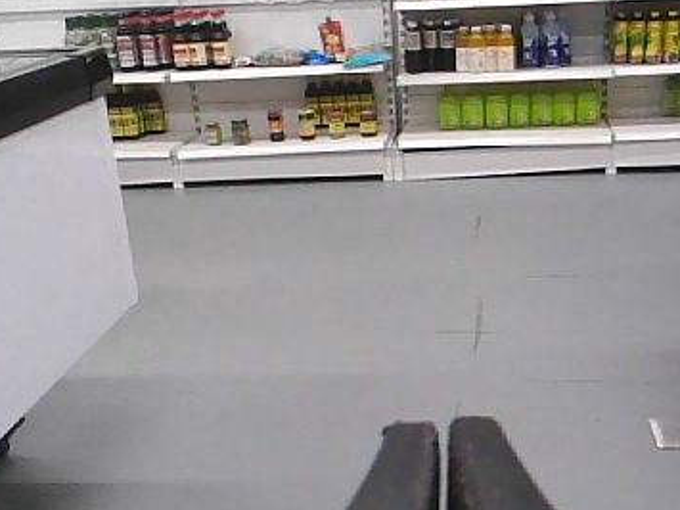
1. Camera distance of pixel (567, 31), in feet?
13.2ft
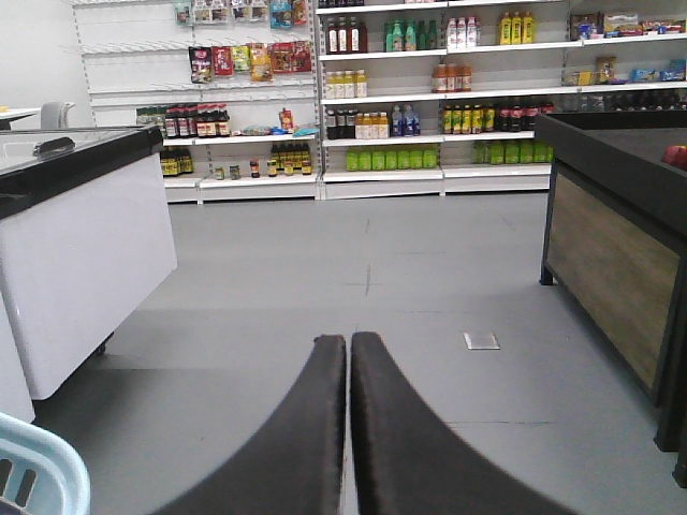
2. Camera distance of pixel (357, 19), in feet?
12.7ft
